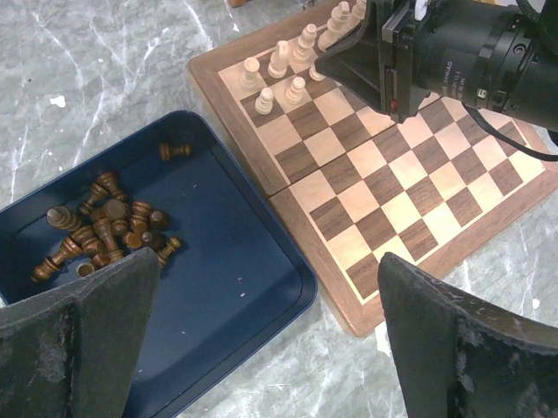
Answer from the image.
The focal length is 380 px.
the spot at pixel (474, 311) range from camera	8 centimeters
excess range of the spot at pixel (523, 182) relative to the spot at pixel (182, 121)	8 centimeters
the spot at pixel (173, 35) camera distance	37 centimeters
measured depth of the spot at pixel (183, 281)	32 centimeters
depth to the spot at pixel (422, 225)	35 centimeters
